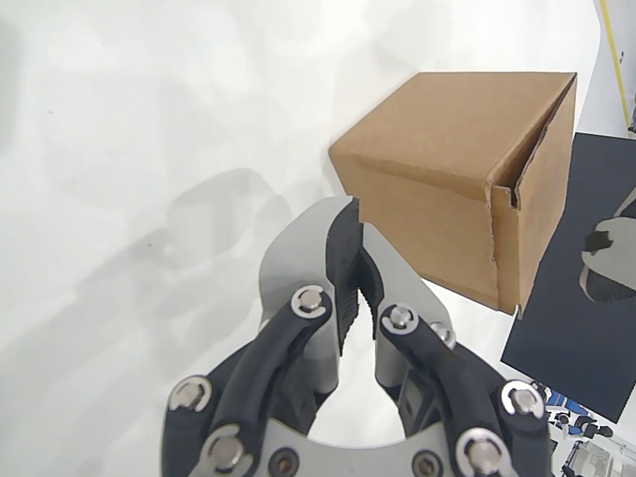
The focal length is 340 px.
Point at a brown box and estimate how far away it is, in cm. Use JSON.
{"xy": [459, 166], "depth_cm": 11.7}
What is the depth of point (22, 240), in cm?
8.7
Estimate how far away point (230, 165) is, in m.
0.126
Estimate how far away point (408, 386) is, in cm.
7.9
